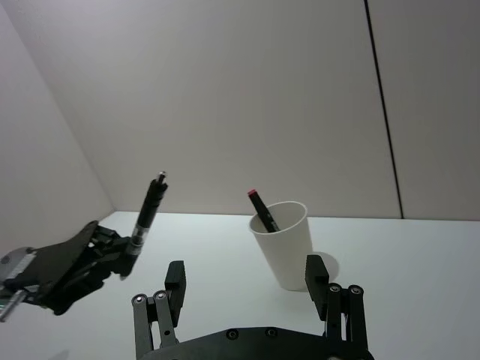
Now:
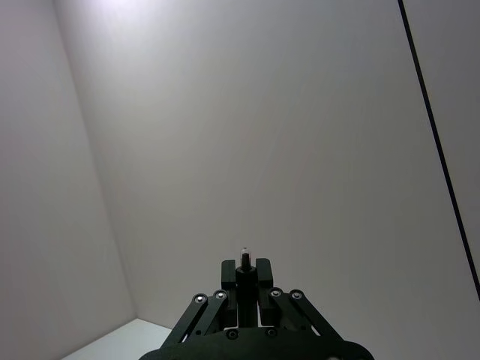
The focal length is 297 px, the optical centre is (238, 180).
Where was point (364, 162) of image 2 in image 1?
[305, 32]
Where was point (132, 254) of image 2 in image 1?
[100, 155]
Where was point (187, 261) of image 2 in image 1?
[156, 150]
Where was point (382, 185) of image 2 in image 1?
[320, 52]
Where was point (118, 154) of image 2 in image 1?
[62, 52]
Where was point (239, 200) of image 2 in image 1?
[199, 84]
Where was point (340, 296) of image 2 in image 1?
[289, 152]
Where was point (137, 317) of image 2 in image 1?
[117, 210]
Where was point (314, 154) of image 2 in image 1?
[263, 29]
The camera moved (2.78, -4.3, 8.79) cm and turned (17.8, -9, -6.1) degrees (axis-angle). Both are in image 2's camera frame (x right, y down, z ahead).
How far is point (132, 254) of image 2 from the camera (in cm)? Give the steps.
Match in image 1: (100, 155)
Lens distortion: small
Corrected for the turn = (100, 155) rotated by (-17.8, 9, 6.1) degrees = (150, 236)
Parallax in x = 150 − 132 = 18 px
Pixels from centre = 150 − 238 = -88 px
Depth = (focal length × move right − pixels from centre × move ahead) ÷ parallax = (297 × 2.78 − (-88) × 8.79) ÷ 18 = (825.66 − (-773.52)) ÷ 18 = 1599.18 ÷ 18 = 88.8 cm
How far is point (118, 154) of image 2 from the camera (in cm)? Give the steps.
Match in image 1: (62, 52)
Lens distortion: small
Corrected for the turn = (62, 52) rotated by (-17.8, 9, 6.1) degrees = (139, 144)
Parallax in x = 139 − 118 = 21 px
Pixels from centre = 139 − 238 = -99 px
Depth = (focal length × move right − pixels from centre × move ahead) ÷ parallax = (297 × 2.78 − (-99) × 8.79) ÷ 21 = (825.66 − (-870.21)) ÷ 21 = 1695.87 ÷ 21 = 80.8 cm
